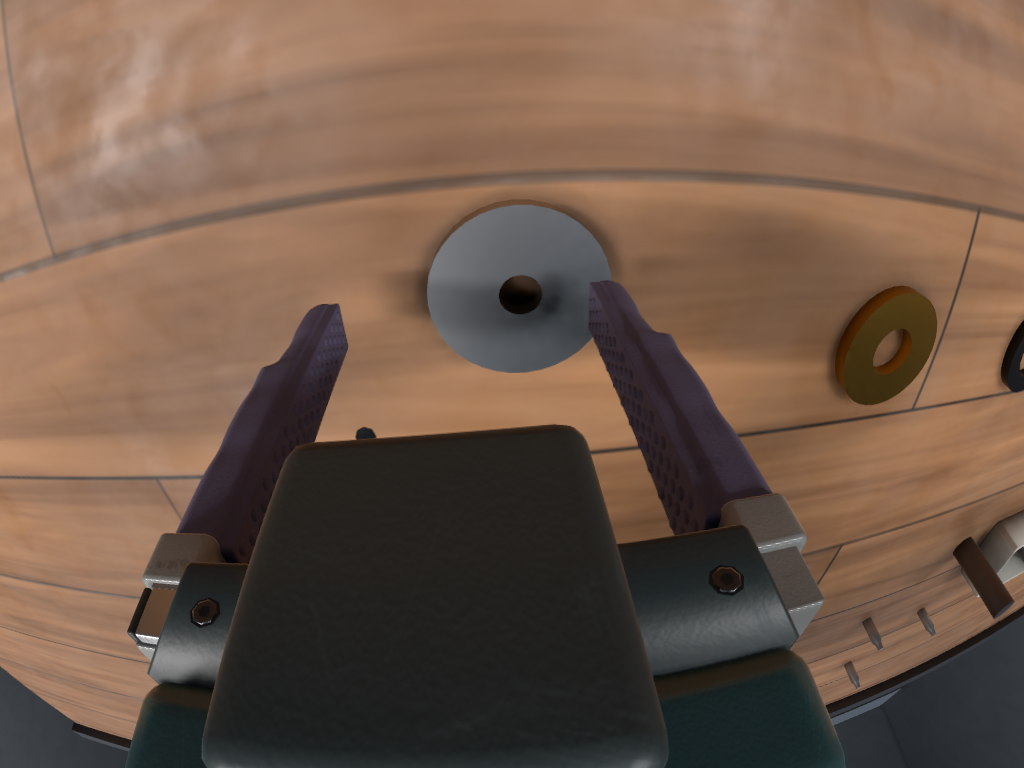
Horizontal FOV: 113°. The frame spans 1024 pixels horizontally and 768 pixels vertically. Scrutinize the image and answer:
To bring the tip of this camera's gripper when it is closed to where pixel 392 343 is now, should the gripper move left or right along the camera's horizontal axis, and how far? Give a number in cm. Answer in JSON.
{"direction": "left", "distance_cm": 3.3}

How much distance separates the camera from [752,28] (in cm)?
14.0

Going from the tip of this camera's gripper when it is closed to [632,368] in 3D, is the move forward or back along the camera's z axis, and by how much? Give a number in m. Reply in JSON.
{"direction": "back", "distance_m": 0.045}

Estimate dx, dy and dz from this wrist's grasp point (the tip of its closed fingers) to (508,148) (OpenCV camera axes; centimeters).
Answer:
(1.4, -5.7, -0.3)

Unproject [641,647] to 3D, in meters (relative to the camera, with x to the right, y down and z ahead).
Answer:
(0.009, 0.018, 0.032)

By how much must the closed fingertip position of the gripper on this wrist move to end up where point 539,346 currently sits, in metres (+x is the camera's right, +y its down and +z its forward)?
(0.026, 0.008, 0.034)

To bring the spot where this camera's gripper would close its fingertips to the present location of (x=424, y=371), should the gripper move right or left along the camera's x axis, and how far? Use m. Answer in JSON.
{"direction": "left", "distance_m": 0.021}

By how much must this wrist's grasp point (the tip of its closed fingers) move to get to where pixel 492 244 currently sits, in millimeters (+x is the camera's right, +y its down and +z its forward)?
(8, -26, 9)

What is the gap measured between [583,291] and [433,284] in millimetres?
55

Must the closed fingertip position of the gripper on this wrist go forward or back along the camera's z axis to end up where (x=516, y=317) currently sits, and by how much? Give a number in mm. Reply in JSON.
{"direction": "forward", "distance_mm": 26}

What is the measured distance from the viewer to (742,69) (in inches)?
5.87

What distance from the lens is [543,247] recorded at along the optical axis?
0.581 feet

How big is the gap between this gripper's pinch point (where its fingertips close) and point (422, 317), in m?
0.037

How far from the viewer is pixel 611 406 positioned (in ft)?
0.755

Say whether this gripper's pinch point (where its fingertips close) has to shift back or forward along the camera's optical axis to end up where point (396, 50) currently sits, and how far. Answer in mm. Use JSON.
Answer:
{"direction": "back", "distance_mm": 26}

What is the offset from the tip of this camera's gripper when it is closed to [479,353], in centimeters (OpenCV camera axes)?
(0.3, 1.1, 3.3)

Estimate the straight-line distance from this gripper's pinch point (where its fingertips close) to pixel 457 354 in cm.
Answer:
4.4

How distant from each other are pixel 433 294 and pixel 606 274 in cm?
6.3

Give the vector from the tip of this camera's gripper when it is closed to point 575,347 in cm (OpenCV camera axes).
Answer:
(4.0, 0.8, 3.5)

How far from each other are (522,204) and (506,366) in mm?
65
